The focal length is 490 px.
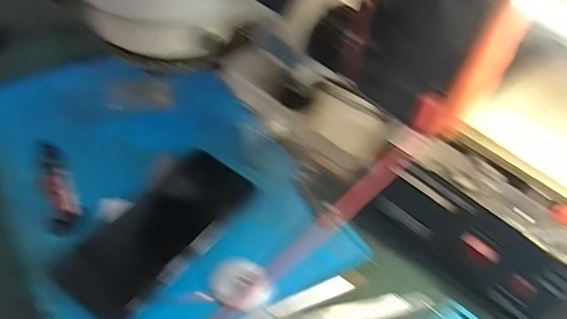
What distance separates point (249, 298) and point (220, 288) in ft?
0.077

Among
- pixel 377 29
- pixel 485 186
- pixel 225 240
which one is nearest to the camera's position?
pixel 377 29

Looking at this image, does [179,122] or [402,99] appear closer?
[402,99]

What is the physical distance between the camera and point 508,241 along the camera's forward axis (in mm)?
359

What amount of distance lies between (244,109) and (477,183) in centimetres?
24.6

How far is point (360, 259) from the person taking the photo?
1.338 ft

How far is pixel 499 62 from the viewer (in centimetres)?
29.4

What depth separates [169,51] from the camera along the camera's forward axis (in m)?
0.307

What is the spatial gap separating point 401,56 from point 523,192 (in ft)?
0.439

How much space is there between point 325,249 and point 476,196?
123 mm

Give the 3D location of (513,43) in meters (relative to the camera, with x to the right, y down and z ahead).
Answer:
(0.129, -0.065, 0.286)

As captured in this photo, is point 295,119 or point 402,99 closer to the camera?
point 402,99

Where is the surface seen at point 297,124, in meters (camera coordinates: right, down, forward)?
(0.014, -0.036, 0.507)

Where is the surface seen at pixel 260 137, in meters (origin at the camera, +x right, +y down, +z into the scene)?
(-0.023, -0.021, 0.492)

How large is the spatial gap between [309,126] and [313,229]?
12.6cm

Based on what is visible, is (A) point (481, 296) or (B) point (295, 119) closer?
(A) point (481, 296)

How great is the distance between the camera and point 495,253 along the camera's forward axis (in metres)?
0.369

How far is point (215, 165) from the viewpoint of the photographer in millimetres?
439

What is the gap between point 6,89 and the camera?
0.485m

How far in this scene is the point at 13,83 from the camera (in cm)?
49.0

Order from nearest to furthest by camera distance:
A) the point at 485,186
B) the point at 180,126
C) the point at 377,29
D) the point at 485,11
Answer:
the point at 485,11 → the point at 377,29 → the point at 485,186 → the point at 180,126

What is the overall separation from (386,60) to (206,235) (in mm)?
194

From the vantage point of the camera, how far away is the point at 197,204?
0.411 metres
